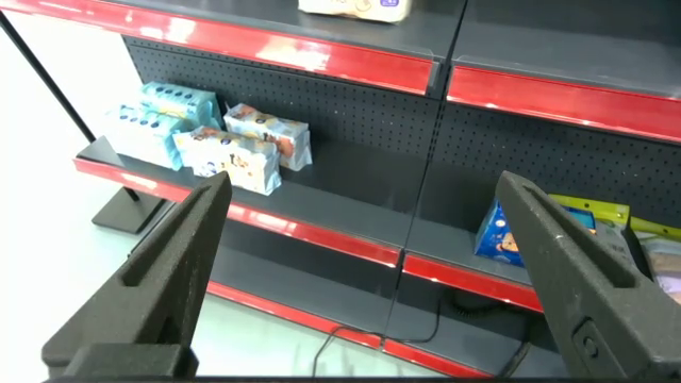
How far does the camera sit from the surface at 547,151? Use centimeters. Maybe 74.2 centimeters.
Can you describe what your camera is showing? Two gripper jaws reach toward dark grey shelves with red edges, holding light blue and peach wrapped packs on the left and a blue box and other items on the right.
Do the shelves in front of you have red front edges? Yes, they do.
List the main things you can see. Shelves, wrapped soft packs, a blue box, a cable, gripper jaws, floor
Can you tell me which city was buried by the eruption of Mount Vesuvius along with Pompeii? Herculaneum was also buried by the eruption in AD 79.
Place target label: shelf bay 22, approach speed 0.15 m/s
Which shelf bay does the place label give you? Shelf bay 22
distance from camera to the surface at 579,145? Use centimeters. Approximately 70.5 centimeters.
